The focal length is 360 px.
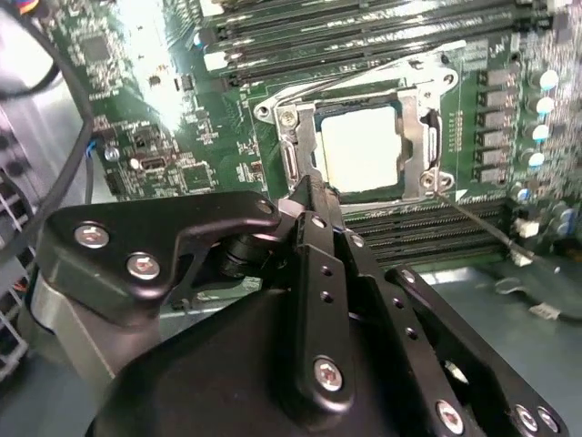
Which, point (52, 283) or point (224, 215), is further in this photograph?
point (224, 215)

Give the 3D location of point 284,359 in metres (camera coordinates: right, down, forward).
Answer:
(-0.001, 0.027, 0.067)

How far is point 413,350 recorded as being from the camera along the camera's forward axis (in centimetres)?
7.8

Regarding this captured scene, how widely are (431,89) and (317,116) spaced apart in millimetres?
58

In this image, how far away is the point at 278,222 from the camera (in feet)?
0.369

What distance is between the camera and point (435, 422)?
63 mm

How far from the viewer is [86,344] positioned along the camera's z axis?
0.211 ft

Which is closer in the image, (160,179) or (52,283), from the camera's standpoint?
(52,283)

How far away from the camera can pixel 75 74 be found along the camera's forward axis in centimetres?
18.0

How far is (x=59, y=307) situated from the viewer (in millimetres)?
68

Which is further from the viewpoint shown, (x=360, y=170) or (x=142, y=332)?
(x=360, y=170)

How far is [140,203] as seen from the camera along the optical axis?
0.282 feet

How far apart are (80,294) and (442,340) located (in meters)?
0.091

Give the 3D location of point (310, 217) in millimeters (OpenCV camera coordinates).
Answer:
(7, 0, 123)

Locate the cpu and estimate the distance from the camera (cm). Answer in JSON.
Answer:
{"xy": [360, 150], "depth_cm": 19.0}

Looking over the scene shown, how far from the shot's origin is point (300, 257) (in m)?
0.096

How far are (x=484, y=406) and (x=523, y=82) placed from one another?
16.6 centimetres

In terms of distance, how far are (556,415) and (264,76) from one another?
16.8 centimetres
